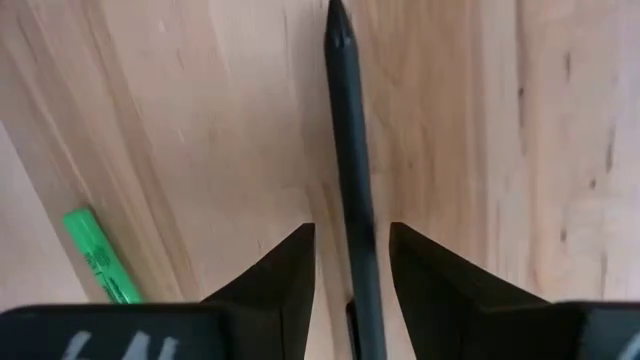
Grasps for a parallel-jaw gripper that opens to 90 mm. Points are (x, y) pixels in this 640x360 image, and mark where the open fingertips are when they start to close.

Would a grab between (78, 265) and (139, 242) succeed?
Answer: Yes

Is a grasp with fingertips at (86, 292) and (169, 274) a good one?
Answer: Yes

